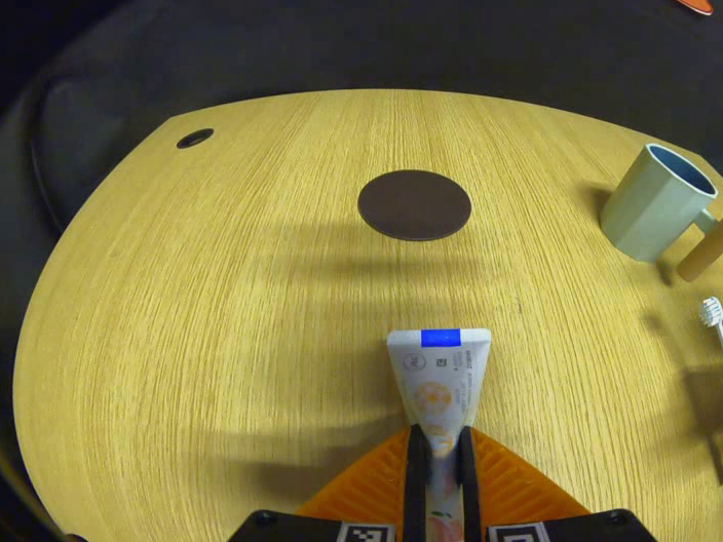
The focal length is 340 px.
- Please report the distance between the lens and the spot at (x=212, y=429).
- 172 mm
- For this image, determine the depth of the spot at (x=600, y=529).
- 39 mm
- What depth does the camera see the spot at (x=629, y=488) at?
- 112 mm
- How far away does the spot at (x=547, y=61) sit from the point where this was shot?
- 364 mm
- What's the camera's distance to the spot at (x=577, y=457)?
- 137 mm
